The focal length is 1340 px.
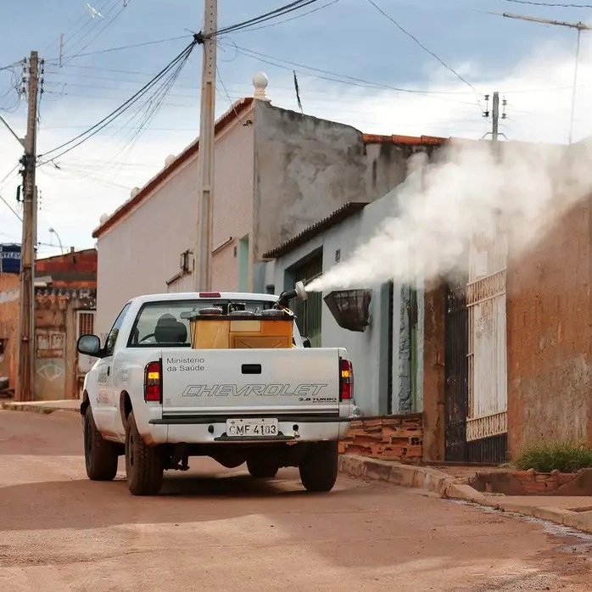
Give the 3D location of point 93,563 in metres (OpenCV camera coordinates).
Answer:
(-1.08, 1.43, 7.17)

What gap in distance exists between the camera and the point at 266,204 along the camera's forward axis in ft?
94.3

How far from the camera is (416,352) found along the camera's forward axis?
17781 millimetres

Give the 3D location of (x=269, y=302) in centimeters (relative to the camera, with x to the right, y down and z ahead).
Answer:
(-25, 6, 1272)

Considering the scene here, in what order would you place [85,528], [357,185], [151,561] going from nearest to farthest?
[151,561] → [85,528] → [357,185]

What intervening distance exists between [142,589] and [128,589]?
68 mm

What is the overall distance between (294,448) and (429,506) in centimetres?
172

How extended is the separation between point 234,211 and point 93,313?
24.2 metres

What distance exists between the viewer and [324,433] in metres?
11.0

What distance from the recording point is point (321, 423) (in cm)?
1103

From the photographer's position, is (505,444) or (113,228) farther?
(113,228)

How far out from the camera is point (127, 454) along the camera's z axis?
1138 centimetres

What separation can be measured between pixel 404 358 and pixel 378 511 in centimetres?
835

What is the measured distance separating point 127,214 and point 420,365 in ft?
86.2

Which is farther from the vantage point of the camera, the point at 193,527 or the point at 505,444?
the point at 505,444

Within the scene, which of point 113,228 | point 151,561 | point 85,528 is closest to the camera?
point 151,561

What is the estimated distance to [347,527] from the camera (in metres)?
8.80

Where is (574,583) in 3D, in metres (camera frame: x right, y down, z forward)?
(1.32, 1.36, 6.36)

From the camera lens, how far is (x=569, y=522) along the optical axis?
8703 mm

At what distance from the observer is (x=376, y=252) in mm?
19594

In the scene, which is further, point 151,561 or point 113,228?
point 113,228

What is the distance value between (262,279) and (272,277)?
2.72ft

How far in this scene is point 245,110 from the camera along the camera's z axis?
29297mm
